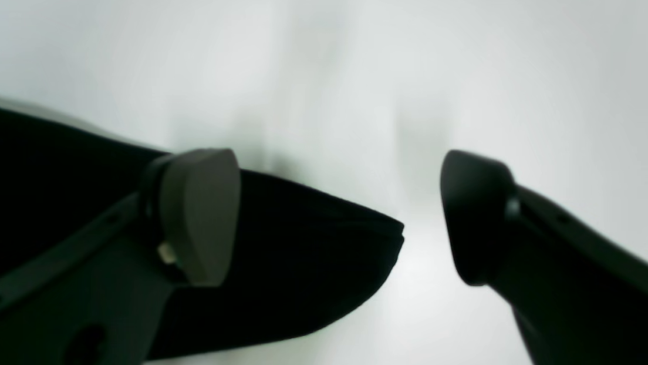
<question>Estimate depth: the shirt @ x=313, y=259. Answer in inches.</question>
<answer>~8.3 in</answer>
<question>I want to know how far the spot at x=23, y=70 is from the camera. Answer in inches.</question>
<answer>~7.6 in</answer>
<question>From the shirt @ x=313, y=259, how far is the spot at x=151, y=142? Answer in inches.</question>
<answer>~4.9 in</answer>
